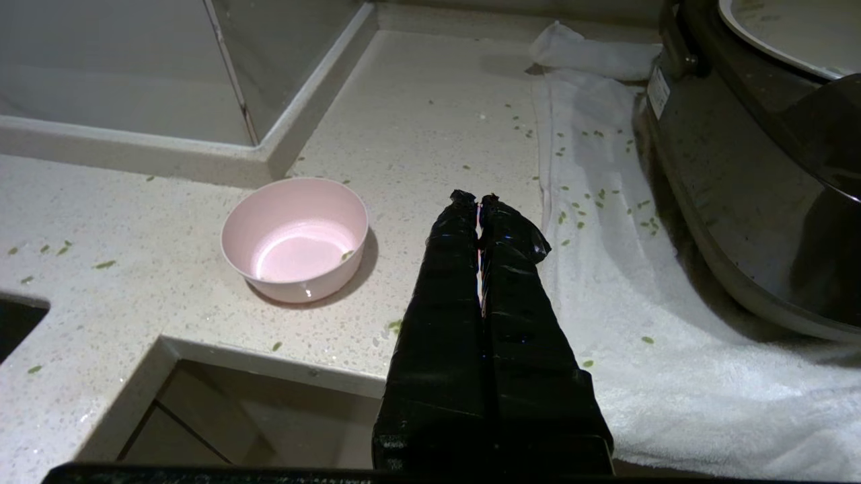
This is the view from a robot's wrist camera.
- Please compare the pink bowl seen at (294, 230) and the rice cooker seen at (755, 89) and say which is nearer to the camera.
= rice cooker
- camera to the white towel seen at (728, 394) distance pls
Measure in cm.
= 33
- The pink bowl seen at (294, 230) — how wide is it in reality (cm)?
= 12
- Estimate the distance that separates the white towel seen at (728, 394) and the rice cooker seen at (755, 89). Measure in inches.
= 9
